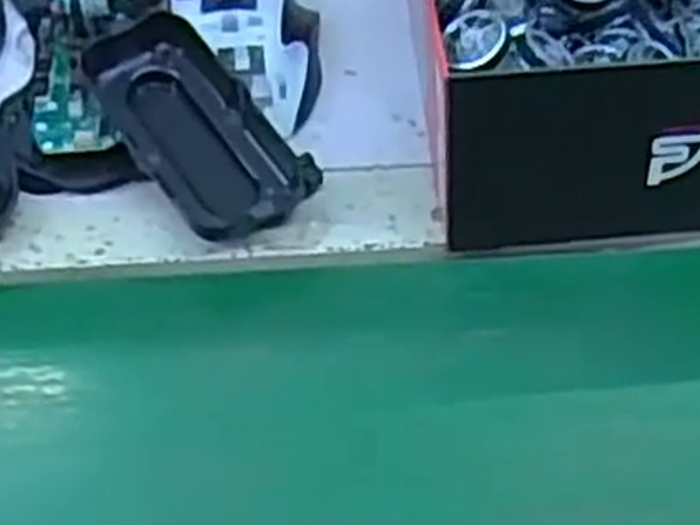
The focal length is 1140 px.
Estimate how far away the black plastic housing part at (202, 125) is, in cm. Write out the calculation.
Edges: (105, 36), (280, 224)
Actual span ≈ 10.9 cm
Span in the image = √((280 - 105)² + (224 - 36)²) = 257 px
Depth = focal length × actual span / span in the image = 1140 × 10.9 / 257 = 48.4 cm
